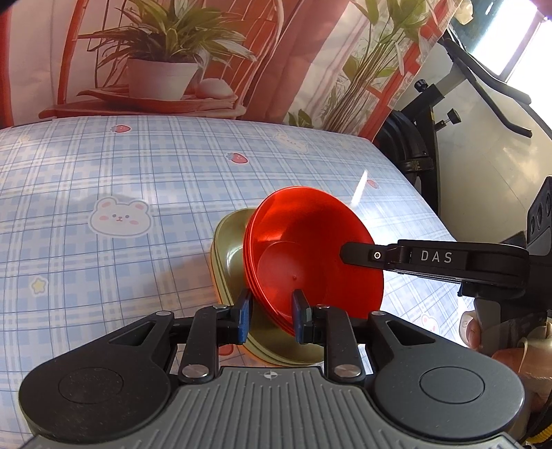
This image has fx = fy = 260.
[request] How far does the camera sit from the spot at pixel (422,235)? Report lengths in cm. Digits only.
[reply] 43.7
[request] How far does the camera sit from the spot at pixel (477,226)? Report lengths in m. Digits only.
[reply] 0.862
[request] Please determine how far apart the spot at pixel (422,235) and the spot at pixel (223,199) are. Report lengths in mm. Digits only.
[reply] 378
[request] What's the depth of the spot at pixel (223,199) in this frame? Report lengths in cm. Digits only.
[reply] 30.0
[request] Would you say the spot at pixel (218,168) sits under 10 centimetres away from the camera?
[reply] No
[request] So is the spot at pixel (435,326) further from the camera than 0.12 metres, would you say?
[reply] Yes
